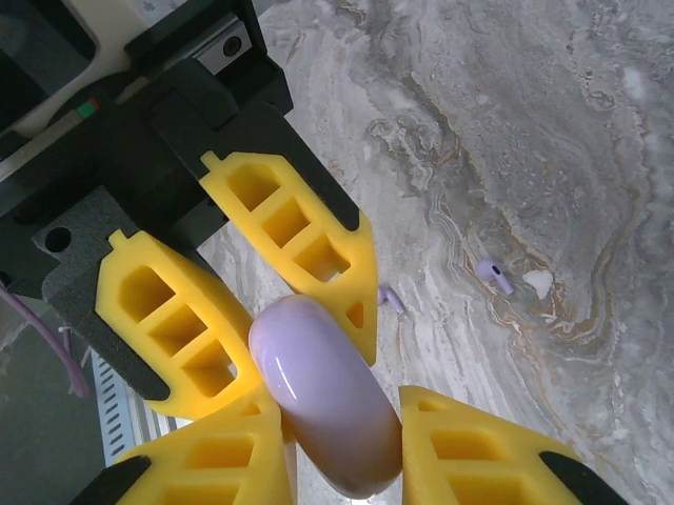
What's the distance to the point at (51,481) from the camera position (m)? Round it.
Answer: approximately 0.43 m
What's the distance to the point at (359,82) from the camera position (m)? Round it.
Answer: approximately 0.45 m
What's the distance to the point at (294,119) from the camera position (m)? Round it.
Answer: approximately 0.47 m
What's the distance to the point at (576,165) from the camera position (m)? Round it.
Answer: approximately 0.32 m
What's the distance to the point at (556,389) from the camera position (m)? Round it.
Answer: approximately 0.27 m
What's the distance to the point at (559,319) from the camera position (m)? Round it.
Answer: approximately 0.28 m
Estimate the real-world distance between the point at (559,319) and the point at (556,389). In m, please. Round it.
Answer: approximately 0.05 m
